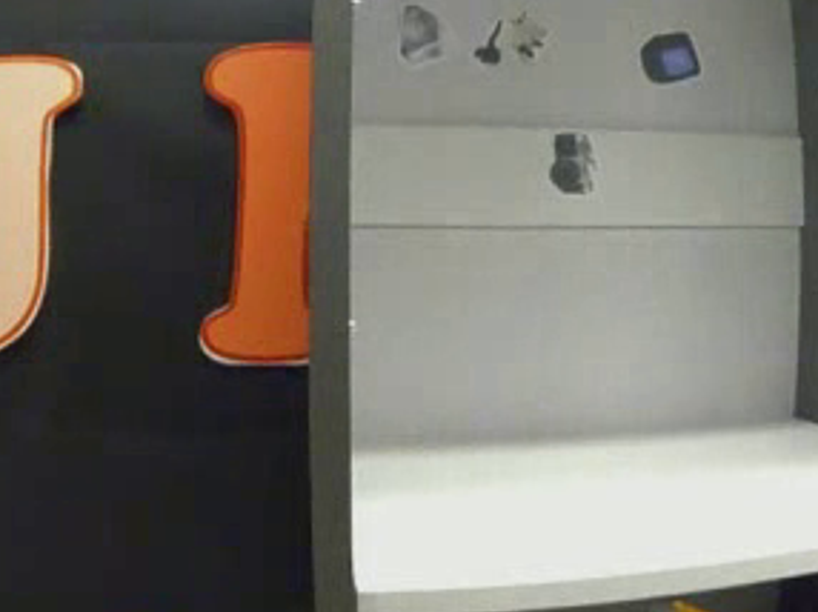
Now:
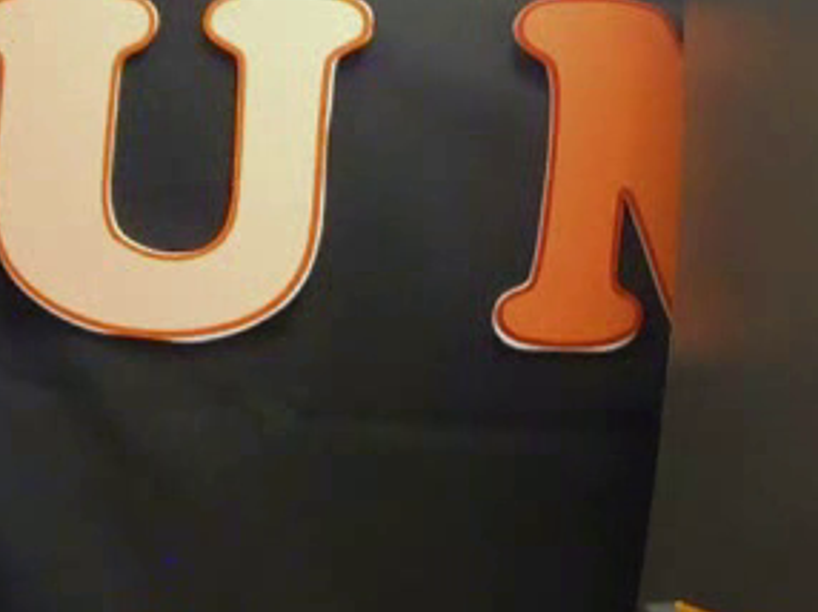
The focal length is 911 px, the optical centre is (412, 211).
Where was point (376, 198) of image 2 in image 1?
[96, 236]
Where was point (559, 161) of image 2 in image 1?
[249, 195]
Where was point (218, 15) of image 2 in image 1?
out of view
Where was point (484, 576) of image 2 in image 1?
[214, 566]
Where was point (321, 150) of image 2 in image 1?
[44, 197]
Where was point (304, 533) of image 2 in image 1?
[56, 527]
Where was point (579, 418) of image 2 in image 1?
[277, 423]
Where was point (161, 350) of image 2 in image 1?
out of view
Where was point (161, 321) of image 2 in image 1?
out of view
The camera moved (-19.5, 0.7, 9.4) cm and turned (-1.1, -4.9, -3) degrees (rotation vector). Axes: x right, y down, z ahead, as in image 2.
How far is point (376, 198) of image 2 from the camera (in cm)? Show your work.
In image 1: (96, 236)
Lens distortion: too large to triangulate
Depth ≈ 70.5 cm
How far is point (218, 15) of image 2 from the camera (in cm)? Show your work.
In image 1: out of view, so can't triangulate
Depth ≈ 71.1 cm
